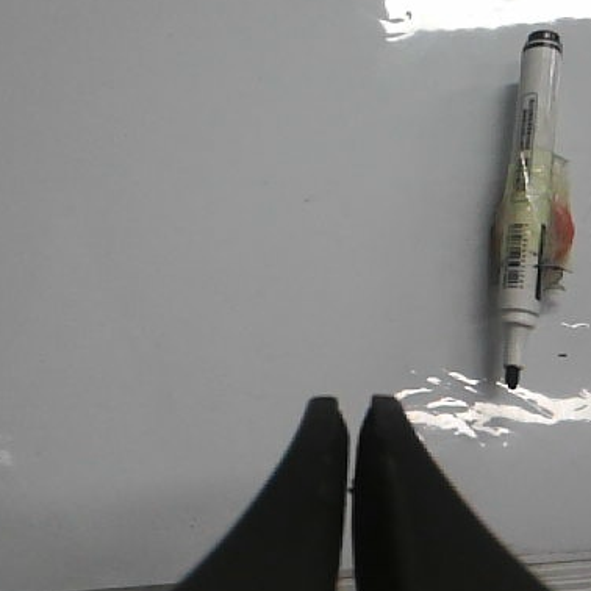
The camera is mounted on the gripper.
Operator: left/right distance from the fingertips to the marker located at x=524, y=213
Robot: right: 6.3 centimeters
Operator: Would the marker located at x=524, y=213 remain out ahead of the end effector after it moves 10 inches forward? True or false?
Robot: false
